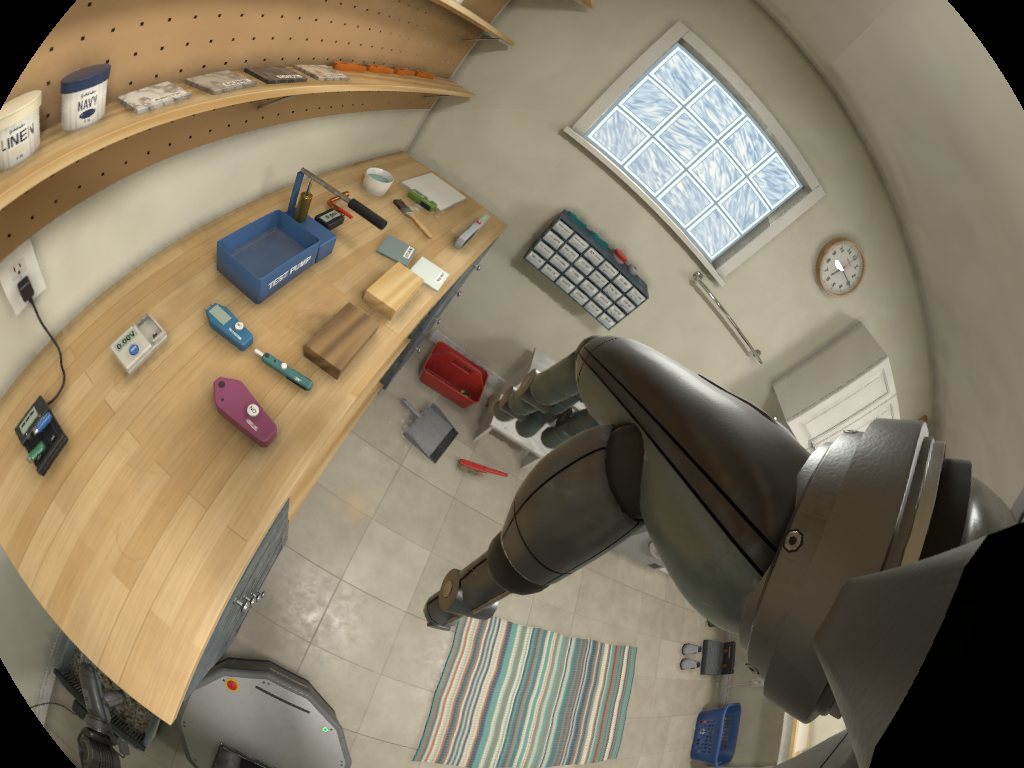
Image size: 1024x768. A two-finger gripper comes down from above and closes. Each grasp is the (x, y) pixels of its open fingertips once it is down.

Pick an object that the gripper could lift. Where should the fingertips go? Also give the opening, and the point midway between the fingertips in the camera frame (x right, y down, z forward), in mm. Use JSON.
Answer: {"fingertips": [[230, 433], [260, 398]], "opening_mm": 87, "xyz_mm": [-458, 54, 479]}

